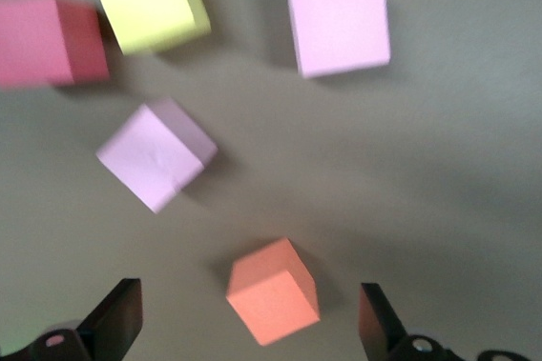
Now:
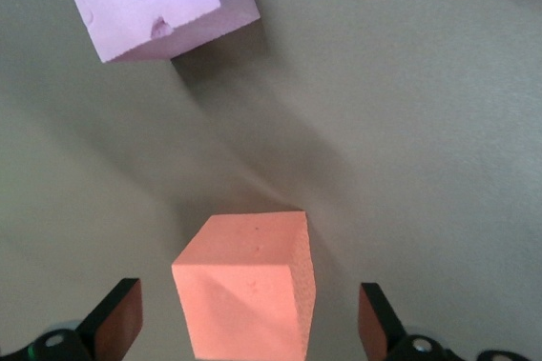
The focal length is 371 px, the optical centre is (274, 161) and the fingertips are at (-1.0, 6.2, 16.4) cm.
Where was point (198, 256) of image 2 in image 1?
[238, 285]
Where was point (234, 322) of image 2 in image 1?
[271, 314]
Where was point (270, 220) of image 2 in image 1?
[268, 250]
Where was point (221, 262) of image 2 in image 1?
[252, 284]
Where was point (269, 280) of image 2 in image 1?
[280, 282]
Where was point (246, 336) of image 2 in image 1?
[281, 318]
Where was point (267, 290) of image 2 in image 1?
[282, 288]
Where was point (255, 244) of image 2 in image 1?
[265, 267]
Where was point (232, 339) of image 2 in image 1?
[275, 323]
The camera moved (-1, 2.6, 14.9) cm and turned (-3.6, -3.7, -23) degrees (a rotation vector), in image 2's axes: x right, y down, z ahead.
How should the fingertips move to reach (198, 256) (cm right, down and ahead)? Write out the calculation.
Same point in image 1: (238, 285)
Lens distortion: small, but the point shifts too little to triangulate reliably
Estimated depth ≈ 18.2 cm
Right of the camera = (x - centre x) × depth / focal length = (198 - 274) × 18.2 / 371 = -3.7 cm
Down from the camera = (y - centre y) × depth / focal length = (256 - 161) × 18.2 / 371 = 4.7 cm
Offset = (right, down, depth) - fingertips = (-3.7, 4.7, 18.2) - (-1.0, 6.2, 16.4) = (-2.7, -1.5, 1.8) cm
Between the fingers? no
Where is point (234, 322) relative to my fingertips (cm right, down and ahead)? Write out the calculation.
Same point in image 1: (271, 314)
Lens distortion: small
Corrected for the turn = (271, 314) rotated by (3.6, 3.7, 23) degrees = (241, 279)
Parallax in y = 279 - 322 = -43 px
Pixels from centre = 279 - 161 = 118 px
Depth = (focal length × move down - pixels from centre × move ahead) / parallax = (371 × 2.6 - 118 × 14.9) / (-43) = (964.6 - 1758.2) / (-43) = -793.6 / (-43) = 18.5 cm
Right of the camera = (x - centre x) × depth / focal length = (234 - 274) × 18.5 / 371 = -2.0 cm
Down from the camera = (y - centre y) × depth / focal length = (322 - 161) × 18.5 / 371 = 8.0 cm
Offset = (right, down, depth) - fingertips = (-2.0, 8.0, 18.5) - (-1.0, 6.2, 16.4) = (-1.0, 1.8, 2.1) cm
Between the fingers? no
